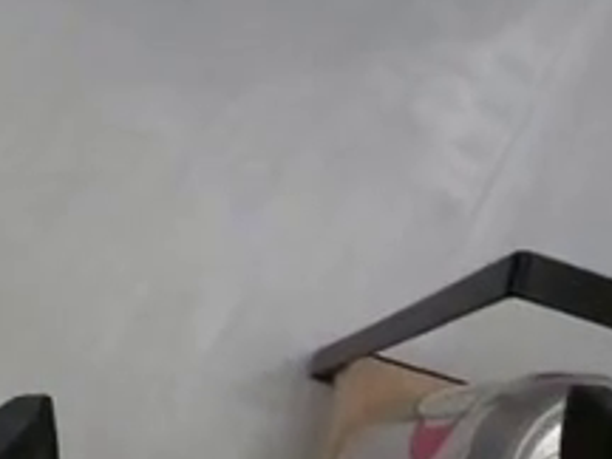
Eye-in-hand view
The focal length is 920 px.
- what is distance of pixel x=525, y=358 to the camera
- 40.8 centimetres, roughly.
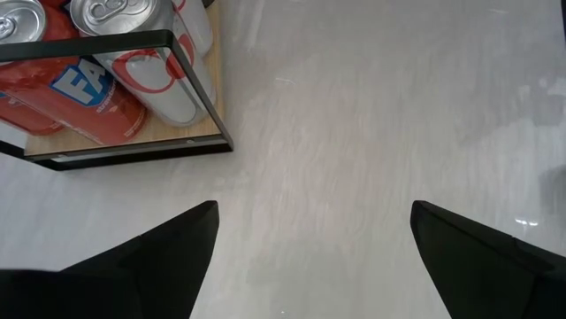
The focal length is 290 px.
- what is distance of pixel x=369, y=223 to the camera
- 29.5 centimetres, roughly.
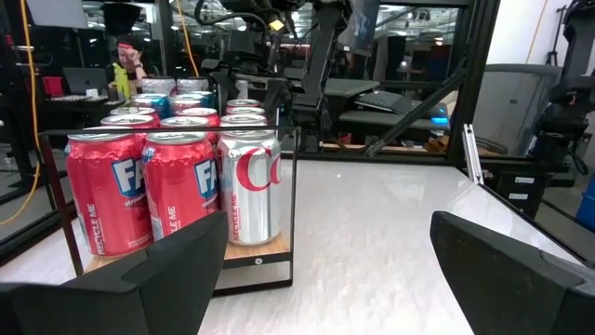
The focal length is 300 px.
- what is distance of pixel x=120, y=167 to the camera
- 27.0 centimetres, roughly.
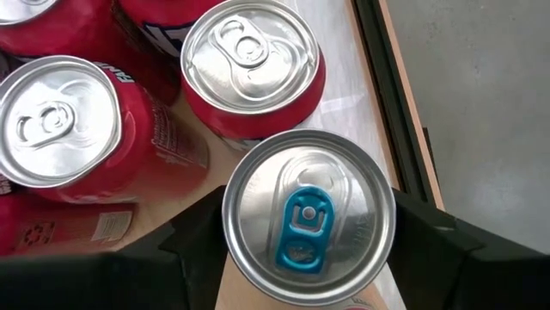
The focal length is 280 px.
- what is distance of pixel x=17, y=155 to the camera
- 11.1 centimetres, roughly.
